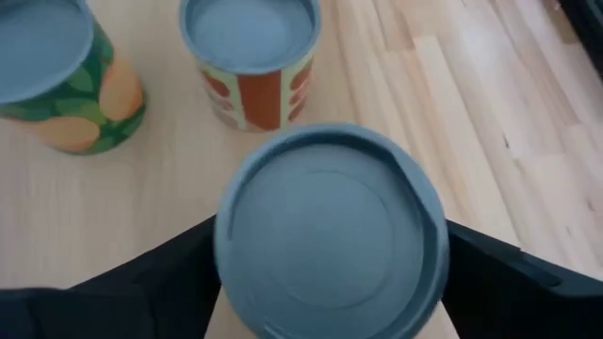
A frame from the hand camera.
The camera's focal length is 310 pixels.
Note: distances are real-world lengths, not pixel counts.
The distance separating the spot at pixel 598,106 and the spot at pixel 262,185 is roughly 0.325m.
Of the pair the spot at pixel 84,179 and the spot at pixel 262,185, the one farther out is the spot at pixel 84,179.
Of the two, the spot at pixel 131,102 and the spot at pixel 458,235, the farther is the spot at pixel 131,102.
The camera is separated from the spot at pixel 117,201 by 0.174m.
The spot at pixel 598,106 sits 0.261m from the camera.
Seen from the camera, the spot at pixel 384,74 lies at a depth of 0.256m.
